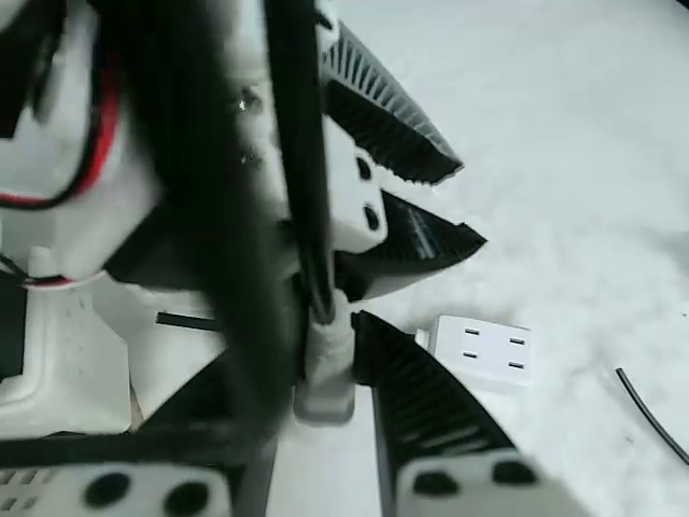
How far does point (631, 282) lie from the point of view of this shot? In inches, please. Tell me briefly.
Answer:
Roughly 10.8 inches from the viewpoint.
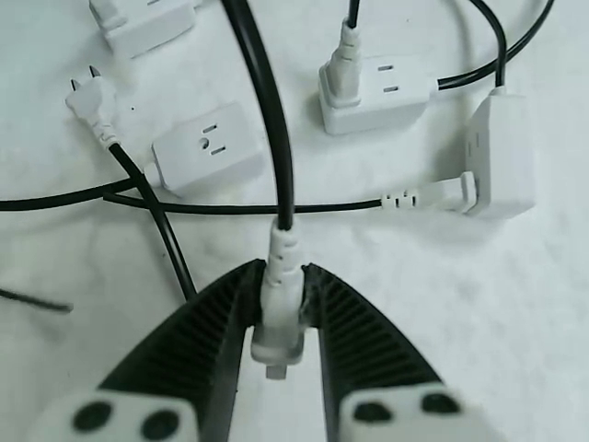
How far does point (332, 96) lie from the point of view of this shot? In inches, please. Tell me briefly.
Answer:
Roughly 7.3 inches from the viewpoint.
